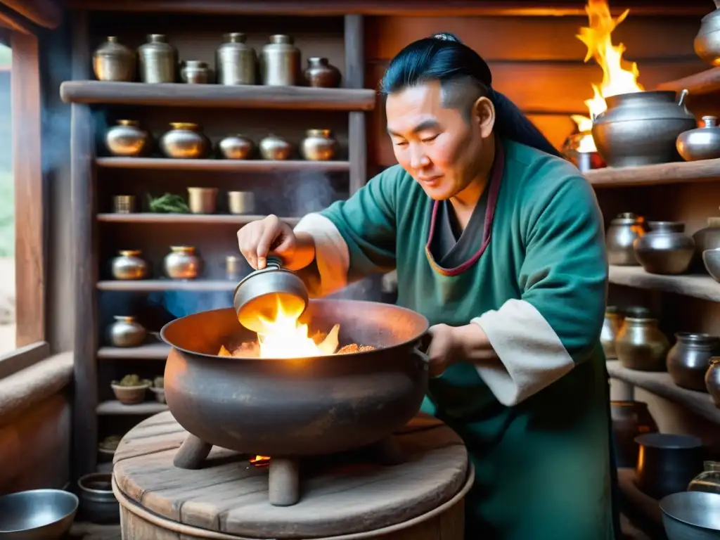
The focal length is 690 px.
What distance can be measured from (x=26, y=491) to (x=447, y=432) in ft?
6.98

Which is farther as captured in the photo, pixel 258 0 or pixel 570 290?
pixel 258 0

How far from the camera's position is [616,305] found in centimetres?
387

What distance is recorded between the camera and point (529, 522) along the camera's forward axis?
5.59ft

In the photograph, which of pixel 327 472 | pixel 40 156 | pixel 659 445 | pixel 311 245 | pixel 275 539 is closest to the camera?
pixel 275 539

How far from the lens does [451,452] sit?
151 centimetres

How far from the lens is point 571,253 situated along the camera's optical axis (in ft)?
4.98

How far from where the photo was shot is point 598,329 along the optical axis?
152cm

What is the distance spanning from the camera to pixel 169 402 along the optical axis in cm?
137

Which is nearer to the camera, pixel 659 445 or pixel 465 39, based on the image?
pixel 659 445

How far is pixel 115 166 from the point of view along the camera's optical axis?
3773 mm

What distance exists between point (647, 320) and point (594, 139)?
86 cm

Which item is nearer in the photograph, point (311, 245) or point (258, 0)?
point (311, 245)

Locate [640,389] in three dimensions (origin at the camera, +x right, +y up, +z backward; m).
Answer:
(1.53, -0.65, -3.79)

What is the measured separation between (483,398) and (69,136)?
303cm

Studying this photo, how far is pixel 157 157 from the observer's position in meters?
3.85

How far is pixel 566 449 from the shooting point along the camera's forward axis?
1.69 m

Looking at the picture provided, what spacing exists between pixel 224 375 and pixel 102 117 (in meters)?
2.91

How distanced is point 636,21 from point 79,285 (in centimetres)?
339

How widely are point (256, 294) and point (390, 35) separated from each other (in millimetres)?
2795

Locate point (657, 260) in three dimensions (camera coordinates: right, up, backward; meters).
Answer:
(1.28, 0.04, -2.98)

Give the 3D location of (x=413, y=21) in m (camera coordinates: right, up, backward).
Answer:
(0.30, 1.40, -3.89)

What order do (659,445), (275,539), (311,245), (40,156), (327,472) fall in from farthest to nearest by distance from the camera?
1. (40,156)
2. (659,445)
3. (311,245)
4. (327,472)
5. (275,539)
